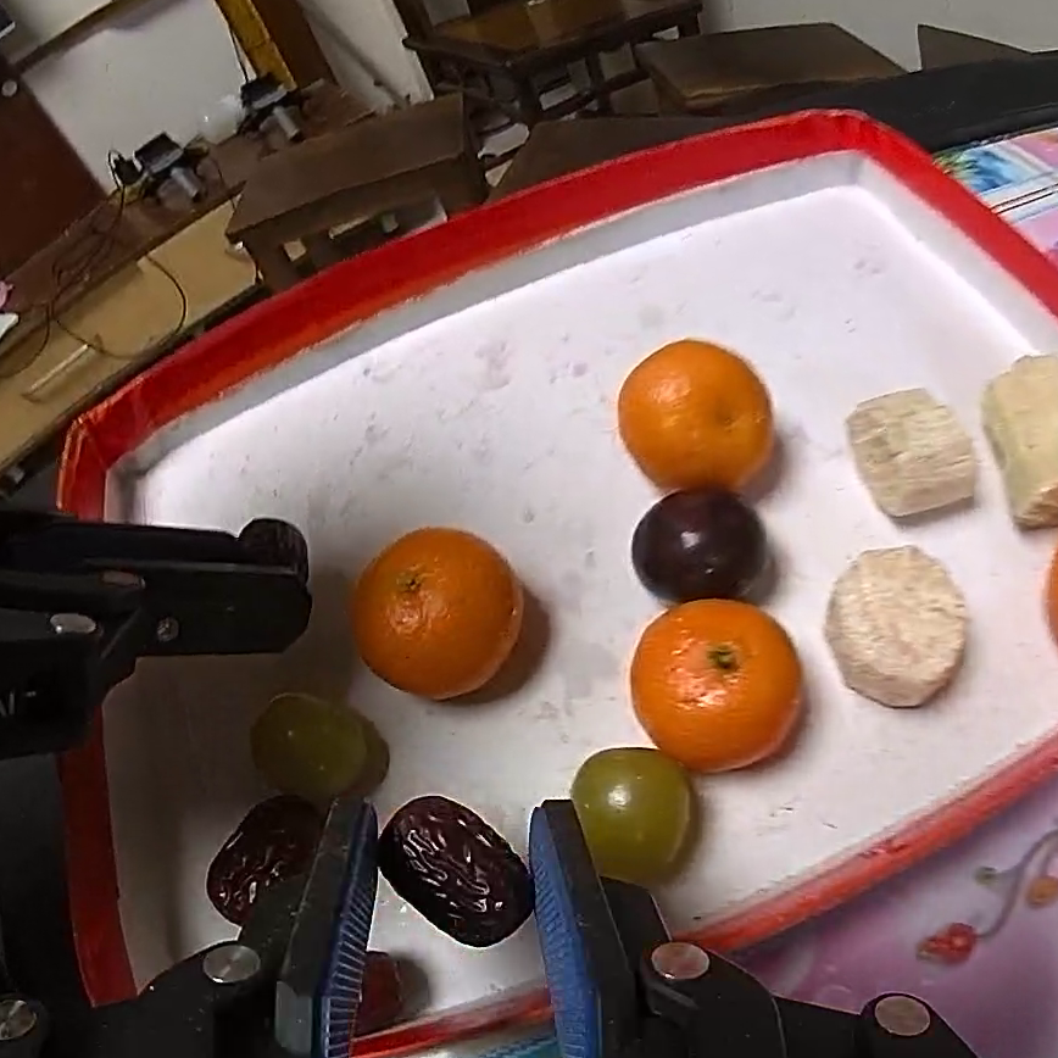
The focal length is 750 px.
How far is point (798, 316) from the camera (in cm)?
19.1
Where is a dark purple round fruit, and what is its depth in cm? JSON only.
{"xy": [695, 545], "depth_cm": 14.6}
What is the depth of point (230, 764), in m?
0.183
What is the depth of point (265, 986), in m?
0.078
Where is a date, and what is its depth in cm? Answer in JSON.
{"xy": [444, 858], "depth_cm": 11.5}
